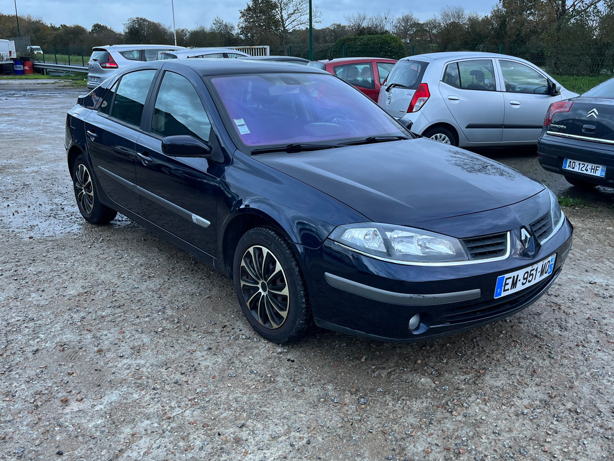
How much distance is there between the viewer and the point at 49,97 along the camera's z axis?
21.1 m

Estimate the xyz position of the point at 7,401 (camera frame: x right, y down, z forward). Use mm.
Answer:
(-1467, 837, 2858)

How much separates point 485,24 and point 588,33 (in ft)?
16.8

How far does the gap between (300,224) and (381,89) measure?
21.6 feet

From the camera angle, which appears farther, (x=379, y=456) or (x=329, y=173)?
(x=329, y=173)

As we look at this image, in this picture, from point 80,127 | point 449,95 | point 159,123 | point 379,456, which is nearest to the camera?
point 379,456

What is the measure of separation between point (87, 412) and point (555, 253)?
2.57 meters

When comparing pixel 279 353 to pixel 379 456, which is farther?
pixel 279 353

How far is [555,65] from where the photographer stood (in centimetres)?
1910

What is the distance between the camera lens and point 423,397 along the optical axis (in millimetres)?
2873

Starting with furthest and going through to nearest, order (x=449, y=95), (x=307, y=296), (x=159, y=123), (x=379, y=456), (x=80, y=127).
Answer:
(x=449, y=95), (x=80, y=127), (x=159, y=123), (x=307, y=296), (x=379, y=456)

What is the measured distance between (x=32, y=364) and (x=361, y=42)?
2510 cm

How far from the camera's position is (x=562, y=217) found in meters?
3.56

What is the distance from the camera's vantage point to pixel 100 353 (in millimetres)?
3293

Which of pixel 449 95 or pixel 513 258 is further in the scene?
pixel 449 95

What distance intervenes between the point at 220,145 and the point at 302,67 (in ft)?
4.19

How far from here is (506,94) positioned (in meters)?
8.41

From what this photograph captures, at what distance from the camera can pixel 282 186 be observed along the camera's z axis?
315 cm

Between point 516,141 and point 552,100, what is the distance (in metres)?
0.81

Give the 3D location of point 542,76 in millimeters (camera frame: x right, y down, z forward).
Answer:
(3584, -2334, 8624)

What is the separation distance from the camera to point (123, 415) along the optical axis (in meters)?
2.75

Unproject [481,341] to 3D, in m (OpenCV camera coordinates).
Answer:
(1.03, 0.65, 3.40)

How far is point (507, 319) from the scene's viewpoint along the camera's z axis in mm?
3673
